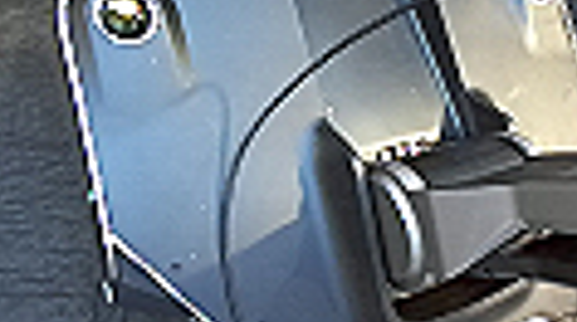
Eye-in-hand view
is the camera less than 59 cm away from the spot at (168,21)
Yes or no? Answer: yes
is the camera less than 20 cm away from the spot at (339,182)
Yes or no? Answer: no
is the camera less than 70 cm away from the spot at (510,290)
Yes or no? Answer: yes
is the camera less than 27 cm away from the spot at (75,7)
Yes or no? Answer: no
